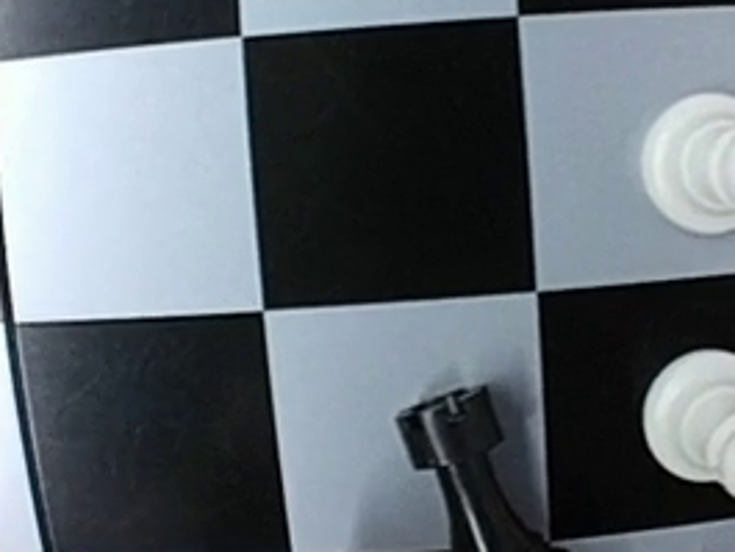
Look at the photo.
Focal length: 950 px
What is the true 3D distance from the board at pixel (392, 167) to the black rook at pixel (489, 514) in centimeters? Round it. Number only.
4
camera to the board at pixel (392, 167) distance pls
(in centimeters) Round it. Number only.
11
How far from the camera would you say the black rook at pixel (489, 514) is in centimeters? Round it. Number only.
10
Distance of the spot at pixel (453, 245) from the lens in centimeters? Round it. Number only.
11
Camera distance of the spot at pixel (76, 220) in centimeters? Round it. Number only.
11
